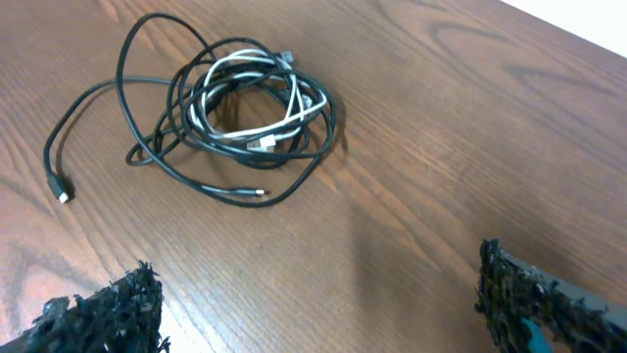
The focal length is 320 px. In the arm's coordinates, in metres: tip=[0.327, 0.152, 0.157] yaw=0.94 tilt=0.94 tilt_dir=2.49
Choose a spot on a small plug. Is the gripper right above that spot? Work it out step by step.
Small plug: pixel (55, 182)
Where the gripper would land: (305, 328)
Error right in the picture ≈ -0.225 m
Error up in the picture ≈ 0.113 m
Picture right, in the arm's axes = (cos(yaw), sin(yaw)) = (cos(0.94), sin(0.94)) = (0.590, 0.808)
Picture up, in the arm's axes = (-sin(yaw), cos(yaw)) = (-0.808, 0.590)
Move = error right * picture right + error up * picture up = -0.225 * (0.590, 0.808) + 0.113 * (-0.808, 0.590) = (-0.224, -0.115) m
New position = tip + move = (0.327, 0.152) + (-0.224, -0.115) = (0.103, 0.037) m
Length of the move = sqrt((-0.224)^2 + (-0.115)^2) = 0.252 m
Lined up (within 0.02 m)? 0.252 >= 0.02, so no
